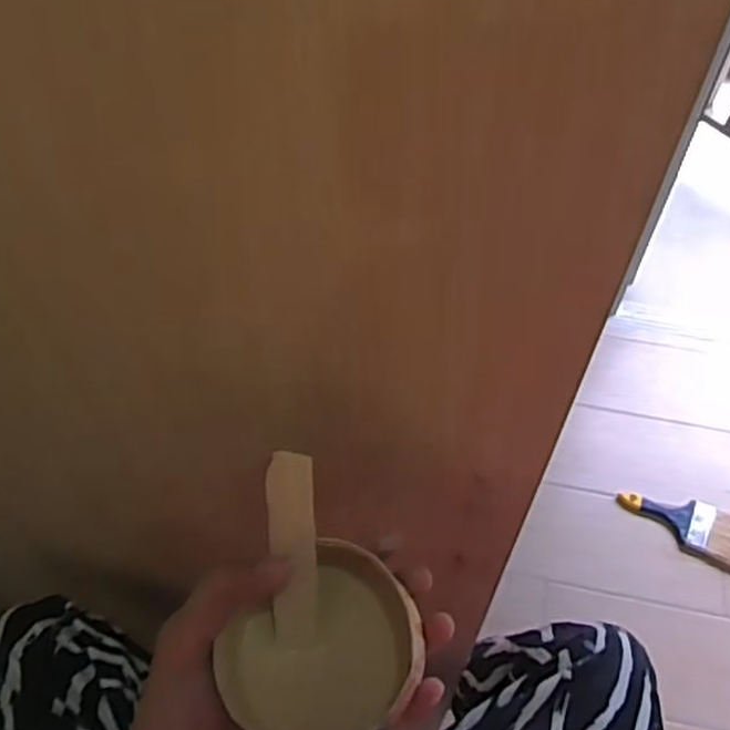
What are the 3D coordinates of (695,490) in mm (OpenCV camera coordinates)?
(630, 239, 1455)

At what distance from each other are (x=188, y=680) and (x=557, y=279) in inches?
8.60

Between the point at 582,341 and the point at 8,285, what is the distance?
1.660ft

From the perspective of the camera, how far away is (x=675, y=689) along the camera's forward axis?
134.8 cm

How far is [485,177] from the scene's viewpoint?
23.1 centimetres

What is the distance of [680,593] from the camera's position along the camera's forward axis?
139.2 cm

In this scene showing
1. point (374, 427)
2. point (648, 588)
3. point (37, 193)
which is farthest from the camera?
point (648, 588)

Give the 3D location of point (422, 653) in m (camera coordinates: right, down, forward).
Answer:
(0.026, 0.129, 0.343)

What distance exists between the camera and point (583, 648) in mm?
644

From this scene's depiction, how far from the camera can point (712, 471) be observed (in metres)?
1.46

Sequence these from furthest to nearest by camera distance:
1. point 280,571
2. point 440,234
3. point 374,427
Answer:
point 374,427 → point 280,571 → point 440,234

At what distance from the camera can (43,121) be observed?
0.62m

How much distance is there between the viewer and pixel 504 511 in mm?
415

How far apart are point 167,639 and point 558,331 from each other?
204 millimetres

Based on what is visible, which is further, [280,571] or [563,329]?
[280,571]

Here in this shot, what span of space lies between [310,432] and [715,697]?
1247mm

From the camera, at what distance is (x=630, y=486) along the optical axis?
1461mm

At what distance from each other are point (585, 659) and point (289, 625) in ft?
1.25

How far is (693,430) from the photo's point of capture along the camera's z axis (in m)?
1.46

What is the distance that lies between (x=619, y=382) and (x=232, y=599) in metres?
1.41

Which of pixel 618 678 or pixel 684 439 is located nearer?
pixel 618 678

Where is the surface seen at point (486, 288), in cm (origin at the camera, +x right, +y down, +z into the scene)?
(4.3, -2.7, 27.1)

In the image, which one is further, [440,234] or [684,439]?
[684,439]
